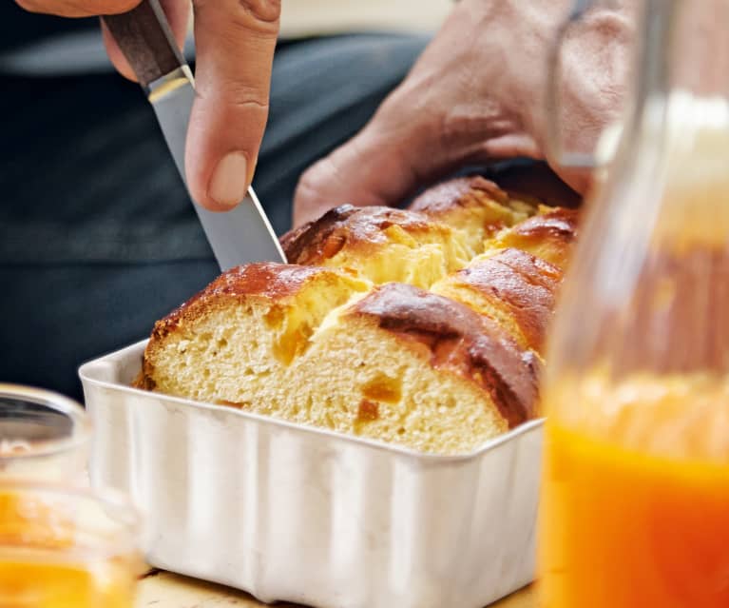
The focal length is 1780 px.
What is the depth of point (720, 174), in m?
0.357
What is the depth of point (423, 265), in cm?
52.2
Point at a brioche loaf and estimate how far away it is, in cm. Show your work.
Pixel: (383, 323)
Edge pixels: (143, 372), (558, 284)
Span in the image = sqrt((558 - 143)^2 + (372 - 284)^2) = 424 px
Physical span ≈ 11.5 cm
Depth = focal length * physical span / span in the image = 1780 * 11.5 / 424 = 48.3 cm
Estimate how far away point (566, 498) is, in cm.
36.3
